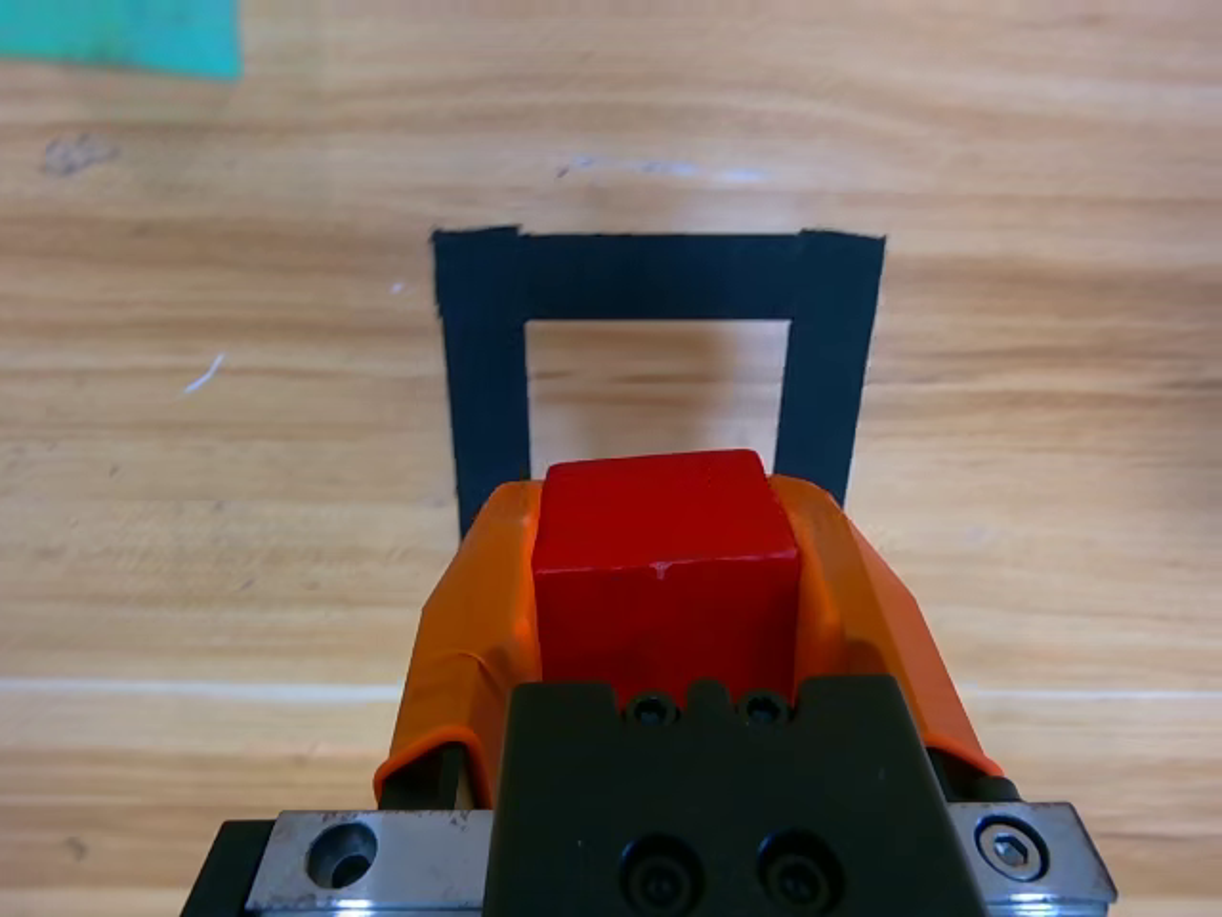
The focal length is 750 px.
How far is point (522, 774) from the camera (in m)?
0.072
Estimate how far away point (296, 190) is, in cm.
16.5
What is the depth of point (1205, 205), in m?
0.166
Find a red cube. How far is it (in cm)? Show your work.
Position in the image: (659, 558)
Edge pixels: (533, 580), (800, 574)
Apparent size = √((800 - 533)² + (580 - 574)²) = 267 px
Actual size ≈ 4.0 cm
Distance = focal length × actual size / apparent size = 750 × 4.0 / 267 = 11.2 cm
